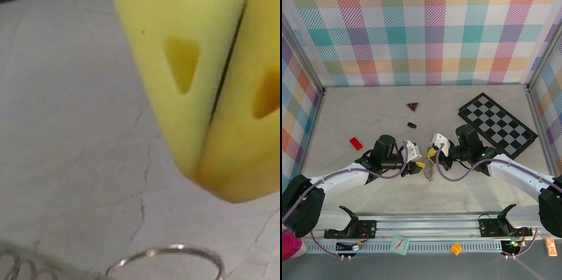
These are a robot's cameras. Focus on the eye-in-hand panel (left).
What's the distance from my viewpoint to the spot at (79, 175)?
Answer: 0.282 m
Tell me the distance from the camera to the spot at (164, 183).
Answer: 0.272 m
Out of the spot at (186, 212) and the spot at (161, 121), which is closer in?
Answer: The spot at (161, 121)
